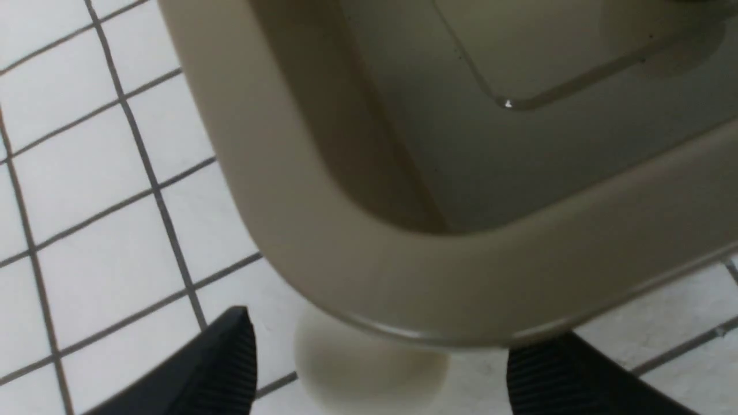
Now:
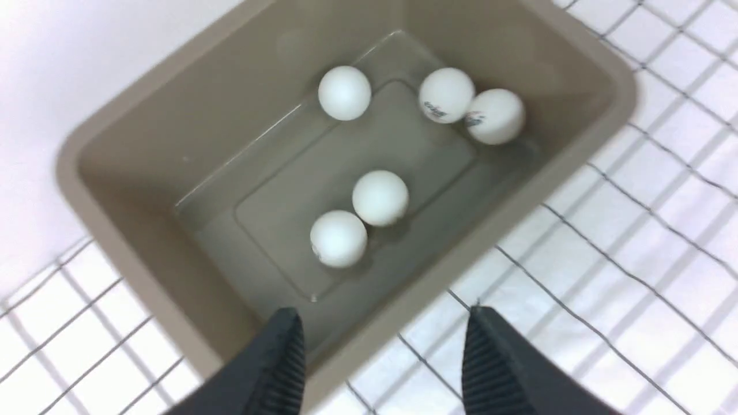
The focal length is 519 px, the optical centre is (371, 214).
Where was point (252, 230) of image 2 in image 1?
out of view
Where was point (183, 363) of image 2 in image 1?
hidden
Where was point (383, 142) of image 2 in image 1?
out of view
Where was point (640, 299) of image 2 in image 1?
out of view
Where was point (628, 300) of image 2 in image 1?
out of view
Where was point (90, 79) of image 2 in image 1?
out of view
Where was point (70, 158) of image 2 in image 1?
out of view
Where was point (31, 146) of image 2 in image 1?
out of view
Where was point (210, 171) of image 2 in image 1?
out of view
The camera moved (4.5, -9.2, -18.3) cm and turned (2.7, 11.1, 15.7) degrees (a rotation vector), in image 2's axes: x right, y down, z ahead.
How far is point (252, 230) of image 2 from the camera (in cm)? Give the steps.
Match in image 1: out of view, so can't triangulate
Depth by eye ~ 37.8 cm
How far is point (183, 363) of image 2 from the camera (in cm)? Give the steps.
Match in image 1: hidden, so can't triangulate
Depth by eye ~ 35.5 cm
